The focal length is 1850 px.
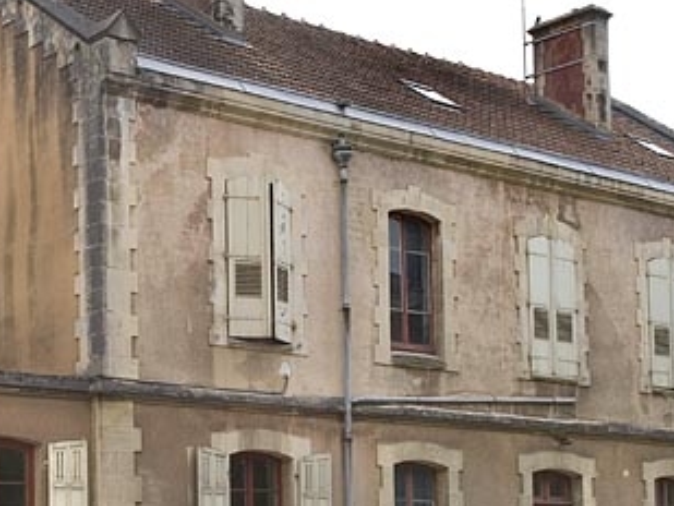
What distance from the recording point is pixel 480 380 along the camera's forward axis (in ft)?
70.6

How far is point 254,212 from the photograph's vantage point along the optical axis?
62.9ft

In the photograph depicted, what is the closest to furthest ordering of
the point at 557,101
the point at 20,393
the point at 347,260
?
1. the point at 20,393
2. the point at 347,260
3. the point at 557,101

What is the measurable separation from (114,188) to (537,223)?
6.55 m

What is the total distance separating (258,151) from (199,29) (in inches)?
89.8

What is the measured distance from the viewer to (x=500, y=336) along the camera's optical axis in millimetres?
21863

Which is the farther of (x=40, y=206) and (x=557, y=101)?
(x=557, y=101)

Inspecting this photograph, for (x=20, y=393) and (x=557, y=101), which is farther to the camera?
(x=557, y=101)

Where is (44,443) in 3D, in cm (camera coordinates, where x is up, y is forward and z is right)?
(-179, 1717, -274)

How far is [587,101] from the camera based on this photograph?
26406mm

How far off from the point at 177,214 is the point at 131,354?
160 cm

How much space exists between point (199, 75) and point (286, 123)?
48.6 inches

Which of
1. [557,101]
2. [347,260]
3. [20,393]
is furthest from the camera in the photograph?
[557,101]

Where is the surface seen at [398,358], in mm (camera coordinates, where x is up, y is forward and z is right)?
(-1172, 20536, 673)

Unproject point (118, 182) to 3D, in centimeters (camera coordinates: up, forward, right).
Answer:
(70, 1802, -213)

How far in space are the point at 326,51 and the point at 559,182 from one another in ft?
10.8

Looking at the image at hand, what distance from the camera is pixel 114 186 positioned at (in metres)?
18.0

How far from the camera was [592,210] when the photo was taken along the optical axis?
23.4 meters

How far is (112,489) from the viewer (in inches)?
689

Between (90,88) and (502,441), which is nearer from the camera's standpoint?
(90,88)

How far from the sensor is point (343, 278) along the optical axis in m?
20.0

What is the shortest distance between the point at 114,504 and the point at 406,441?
4.14 meters

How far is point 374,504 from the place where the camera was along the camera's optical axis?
20.0m
